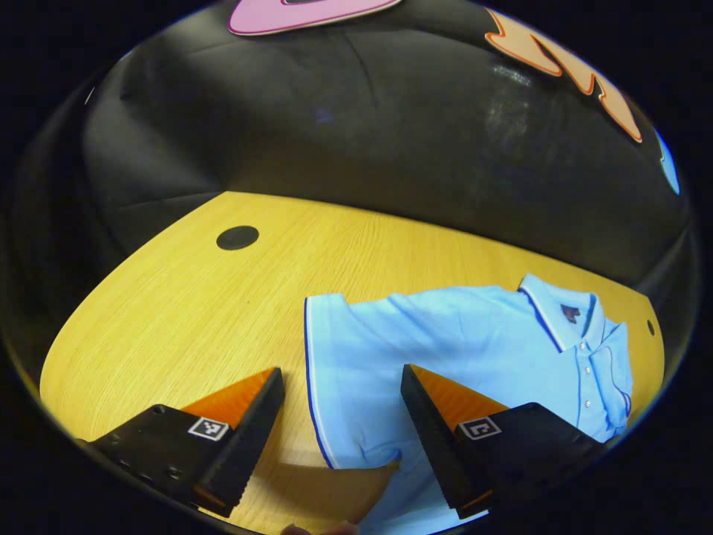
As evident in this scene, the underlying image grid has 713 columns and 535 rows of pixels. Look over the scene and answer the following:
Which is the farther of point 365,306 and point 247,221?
point 247,221

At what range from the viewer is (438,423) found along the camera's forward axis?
0.076 m

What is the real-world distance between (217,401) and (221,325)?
0.273 ft

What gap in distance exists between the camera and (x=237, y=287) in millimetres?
188

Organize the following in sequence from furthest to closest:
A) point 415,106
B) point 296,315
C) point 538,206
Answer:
point 538,206, point 415,106, point 296,315

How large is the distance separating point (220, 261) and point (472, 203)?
1.020 ft

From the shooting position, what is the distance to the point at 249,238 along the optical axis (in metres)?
0.245

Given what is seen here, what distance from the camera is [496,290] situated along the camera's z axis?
206mm

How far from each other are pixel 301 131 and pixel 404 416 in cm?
34.4

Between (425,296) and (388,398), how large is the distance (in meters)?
0.100

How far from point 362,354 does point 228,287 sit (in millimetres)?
132

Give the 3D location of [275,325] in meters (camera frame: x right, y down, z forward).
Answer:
(-0.059, 0.049, 0.163)

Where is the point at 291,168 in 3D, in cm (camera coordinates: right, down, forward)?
(-8.9, -15.8, 29.6)

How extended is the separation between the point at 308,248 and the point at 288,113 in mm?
203

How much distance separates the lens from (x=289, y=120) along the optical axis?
0.239m

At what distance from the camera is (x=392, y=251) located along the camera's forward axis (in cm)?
24.8

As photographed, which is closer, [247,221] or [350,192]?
[247,221]

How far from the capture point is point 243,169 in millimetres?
307

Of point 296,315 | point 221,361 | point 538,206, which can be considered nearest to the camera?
point 221,361

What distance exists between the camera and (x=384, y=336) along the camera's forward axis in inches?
6.45

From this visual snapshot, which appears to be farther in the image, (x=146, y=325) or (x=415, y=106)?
(x=415, y=106)

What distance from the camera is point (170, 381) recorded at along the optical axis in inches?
4.27

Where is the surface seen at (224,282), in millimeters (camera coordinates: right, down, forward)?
(-119, 15, 190)
